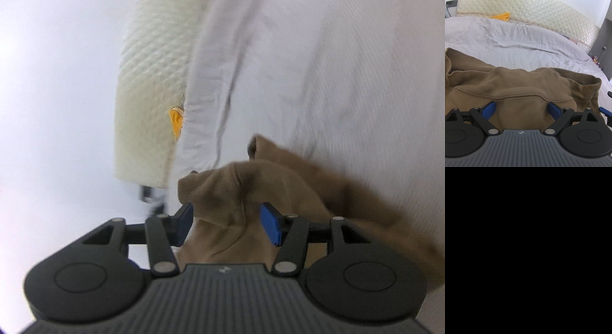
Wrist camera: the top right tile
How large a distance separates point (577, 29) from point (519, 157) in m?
1.393

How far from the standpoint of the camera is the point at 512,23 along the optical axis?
619mm

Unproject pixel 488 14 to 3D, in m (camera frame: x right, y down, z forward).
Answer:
(-0.391, -0.690, 0.719)

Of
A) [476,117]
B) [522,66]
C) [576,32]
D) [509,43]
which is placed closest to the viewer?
[476,117]

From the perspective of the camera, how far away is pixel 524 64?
0.516 meters

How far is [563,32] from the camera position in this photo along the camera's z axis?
3.336 ft

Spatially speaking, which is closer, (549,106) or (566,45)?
(549,106)

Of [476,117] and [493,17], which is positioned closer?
[476,117]

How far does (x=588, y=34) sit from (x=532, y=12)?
35.32 inches

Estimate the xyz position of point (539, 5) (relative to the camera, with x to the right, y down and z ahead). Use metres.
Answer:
(0.132, -0.818, 0.764)

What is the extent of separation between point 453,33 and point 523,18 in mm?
703

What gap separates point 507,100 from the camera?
12.8 centimetres

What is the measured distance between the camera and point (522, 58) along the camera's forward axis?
21.53 inches

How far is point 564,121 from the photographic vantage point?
0.244ft

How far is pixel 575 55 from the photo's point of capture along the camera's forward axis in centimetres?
80.9

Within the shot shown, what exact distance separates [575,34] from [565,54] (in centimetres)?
59.7

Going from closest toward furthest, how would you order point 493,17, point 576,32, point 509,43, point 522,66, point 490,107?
point 490,107 → point 522,66 → point 509,43 → point 493,17 → point 576,32

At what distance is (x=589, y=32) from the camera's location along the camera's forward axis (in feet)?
3.446

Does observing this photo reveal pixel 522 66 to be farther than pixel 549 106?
Yes

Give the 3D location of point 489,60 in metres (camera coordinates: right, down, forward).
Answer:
(-0.195, -0.115, 0.449)

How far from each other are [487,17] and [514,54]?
2.006 ft

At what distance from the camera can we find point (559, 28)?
3.209 ft
